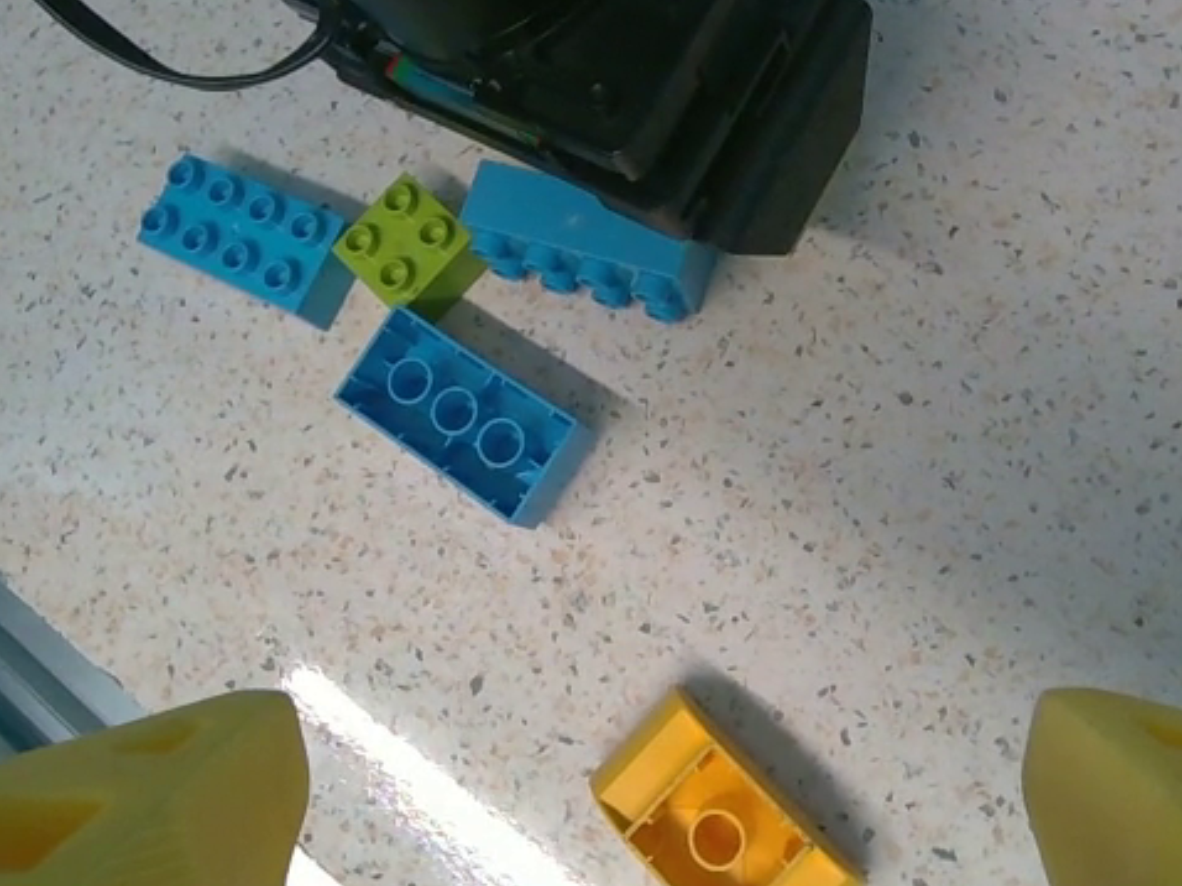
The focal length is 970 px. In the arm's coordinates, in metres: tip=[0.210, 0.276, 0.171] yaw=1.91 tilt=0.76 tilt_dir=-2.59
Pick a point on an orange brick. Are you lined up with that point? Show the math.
Orange brick: pixel (725, 857)
Going straight down, the gripper lands at: (784, 688)
Gap right in the image ≈ -0.014 m
Gap up in the image ≈ -0.036 m
Image right, in the arm's axes = (cos(yaw), sin(yaw)) = (cos(1.91), sin(1.91)) = (-0.333, 0.943)
Image up, in the arm's axes = (-sin(yaw), cos(yaw)) = (-0.943, -0.333)
Move = gap right × image right + gap up × image up = -0.014 × (-0.333, 0.943) + (-0.036) × (-0.943, -0.333) = (0.039, -0.001) m
Target = tip + move = (0.210, 0.276) + (0.039, -0.001) = (0.249, 0.275) m
Length of the move = √(0.039² + (-0.001)²) = 0.039 m
Lined up (within 0.02 m)? 0.039 ≥ 0.02, so no
